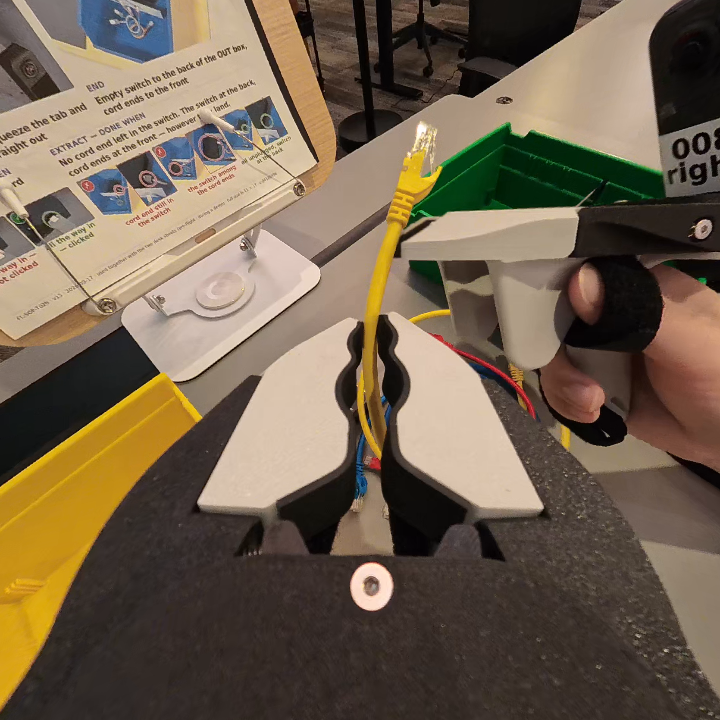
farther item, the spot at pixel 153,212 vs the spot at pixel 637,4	spot at pixel 637,4
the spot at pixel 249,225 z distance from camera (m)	0.310
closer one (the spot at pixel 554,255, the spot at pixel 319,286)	spot at pixel 554,255
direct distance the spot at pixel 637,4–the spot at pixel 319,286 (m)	1.365
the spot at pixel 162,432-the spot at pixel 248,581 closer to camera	spot at pixel 248,581
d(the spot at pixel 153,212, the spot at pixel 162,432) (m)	0.181
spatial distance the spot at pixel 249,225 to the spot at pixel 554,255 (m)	0.273
